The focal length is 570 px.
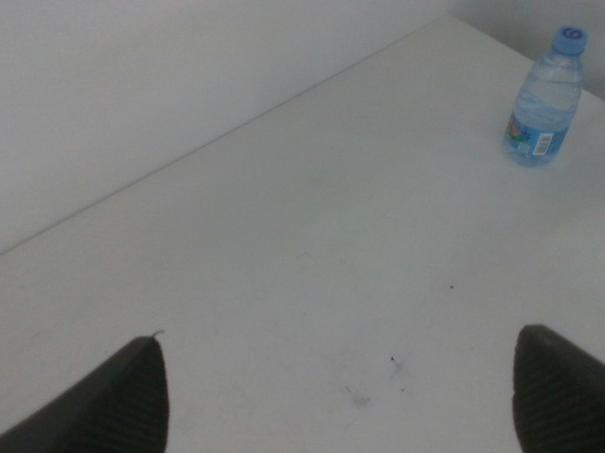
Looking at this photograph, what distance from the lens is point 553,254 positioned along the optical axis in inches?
23.12

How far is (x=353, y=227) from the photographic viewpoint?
633 mm

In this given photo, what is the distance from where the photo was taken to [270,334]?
554mm

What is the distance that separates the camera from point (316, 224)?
2.104 feet

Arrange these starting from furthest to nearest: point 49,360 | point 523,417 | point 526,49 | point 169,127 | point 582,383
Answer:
point 526,49 > point 169,127 > point 49,360 > point 523,417 > point 582,383

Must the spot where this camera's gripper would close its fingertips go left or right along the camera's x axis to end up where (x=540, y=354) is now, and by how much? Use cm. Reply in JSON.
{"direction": "right", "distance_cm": 3.5}

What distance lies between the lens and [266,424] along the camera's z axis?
49.7cm

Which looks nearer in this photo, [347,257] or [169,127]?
[347,257]

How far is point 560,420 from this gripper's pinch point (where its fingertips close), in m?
0.042

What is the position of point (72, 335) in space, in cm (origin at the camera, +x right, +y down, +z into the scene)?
(-22.4, 10.7, 56.9)

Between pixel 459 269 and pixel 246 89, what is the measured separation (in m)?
0.344

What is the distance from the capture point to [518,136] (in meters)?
0.635

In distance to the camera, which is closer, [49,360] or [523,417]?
[523,417]

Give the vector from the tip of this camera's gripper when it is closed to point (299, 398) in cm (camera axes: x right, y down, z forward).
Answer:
(-1.1, 12.2, 39.0)

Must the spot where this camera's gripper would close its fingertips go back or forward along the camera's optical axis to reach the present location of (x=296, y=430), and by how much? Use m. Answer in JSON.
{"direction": "forward", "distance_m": 0.373}

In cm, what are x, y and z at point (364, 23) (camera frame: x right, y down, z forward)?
(8.5, -27.8, 77.9)

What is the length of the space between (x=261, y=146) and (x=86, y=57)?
0.239 m

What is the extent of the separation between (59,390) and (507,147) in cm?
54.2

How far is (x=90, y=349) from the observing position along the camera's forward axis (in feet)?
1.831

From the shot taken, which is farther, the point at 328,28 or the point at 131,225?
the point at 328,28

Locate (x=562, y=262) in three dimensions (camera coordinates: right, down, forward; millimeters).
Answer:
(268, 37, 581)

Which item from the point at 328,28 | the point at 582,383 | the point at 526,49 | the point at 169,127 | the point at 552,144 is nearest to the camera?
the point at 582,383

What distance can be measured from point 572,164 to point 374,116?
0.248 metres

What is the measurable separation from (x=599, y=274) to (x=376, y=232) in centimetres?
22.9

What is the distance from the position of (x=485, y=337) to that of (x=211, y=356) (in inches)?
10.22

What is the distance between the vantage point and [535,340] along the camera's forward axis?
10.6cm

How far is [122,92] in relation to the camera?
610 mm
